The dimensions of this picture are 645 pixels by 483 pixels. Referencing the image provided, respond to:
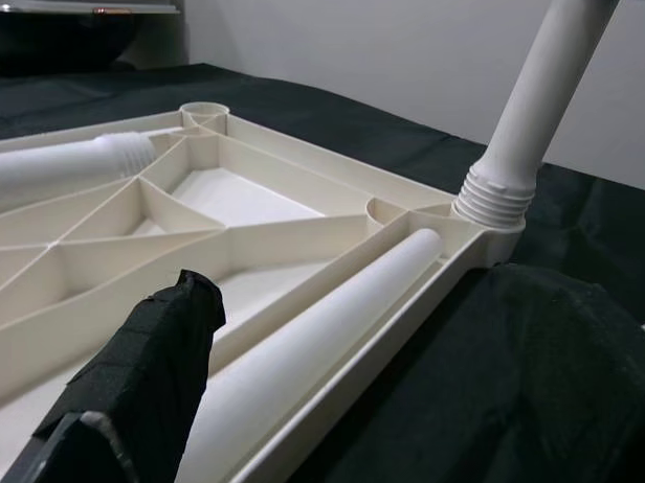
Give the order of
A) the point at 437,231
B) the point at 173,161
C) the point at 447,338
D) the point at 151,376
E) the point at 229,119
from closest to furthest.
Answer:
the point at 151,376, the point at 447,338, the point at 437,231, the point at 173,161, the point at 229,119

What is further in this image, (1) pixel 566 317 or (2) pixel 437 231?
(2) pixel 437 231

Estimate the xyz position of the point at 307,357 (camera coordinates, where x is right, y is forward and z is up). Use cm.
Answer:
(-0.7, 18.9, -5.1)

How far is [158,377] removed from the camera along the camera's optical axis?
0.225 feet

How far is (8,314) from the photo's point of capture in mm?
211

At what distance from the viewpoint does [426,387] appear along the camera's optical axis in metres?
0.214

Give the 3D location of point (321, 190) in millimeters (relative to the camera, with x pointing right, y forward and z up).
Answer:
(0, 369, 45)

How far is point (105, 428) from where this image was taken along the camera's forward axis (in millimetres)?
57

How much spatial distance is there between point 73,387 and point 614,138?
24.50 inches

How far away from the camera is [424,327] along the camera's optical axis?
0.253 metres

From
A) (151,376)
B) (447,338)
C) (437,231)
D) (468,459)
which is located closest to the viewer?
(151,376)

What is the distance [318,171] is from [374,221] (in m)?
0.120

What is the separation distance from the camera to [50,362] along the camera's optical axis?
0.638 ft

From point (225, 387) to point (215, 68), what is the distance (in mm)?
798

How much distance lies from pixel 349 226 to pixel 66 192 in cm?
19.9

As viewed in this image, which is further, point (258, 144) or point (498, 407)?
point (258, 144)

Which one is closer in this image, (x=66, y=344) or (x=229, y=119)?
(x=66, y=344)

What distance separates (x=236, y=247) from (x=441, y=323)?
13.6 centimetres

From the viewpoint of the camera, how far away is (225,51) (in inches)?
31.88

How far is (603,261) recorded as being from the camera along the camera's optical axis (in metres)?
0.334

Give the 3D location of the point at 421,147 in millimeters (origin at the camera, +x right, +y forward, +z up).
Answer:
(128, 547, 122)

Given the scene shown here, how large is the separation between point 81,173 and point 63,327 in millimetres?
146

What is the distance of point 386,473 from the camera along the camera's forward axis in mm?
175
